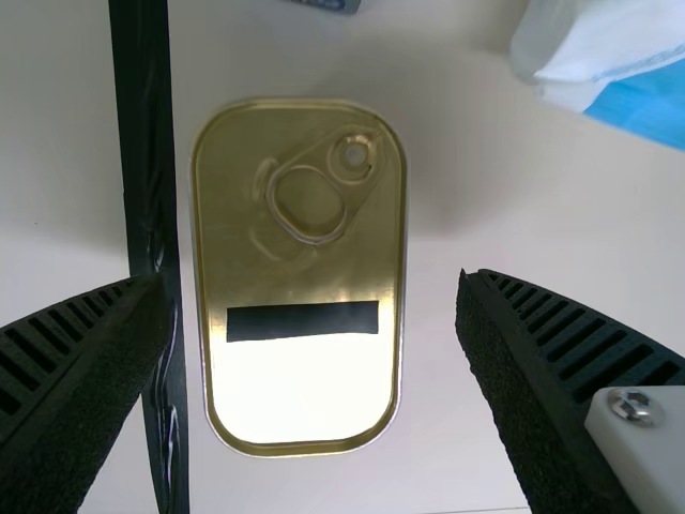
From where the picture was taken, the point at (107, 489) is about 17.7 cm away.
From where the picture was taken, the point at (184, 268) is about 15.7 cm away.
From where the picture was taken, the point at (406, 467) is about 19.3 cm away.
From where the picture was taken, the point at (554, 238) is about 17.3 cm away.
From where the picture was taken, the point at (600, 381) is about 7.2 cm away.
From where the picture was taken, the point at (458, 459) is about 19.6 cm away.
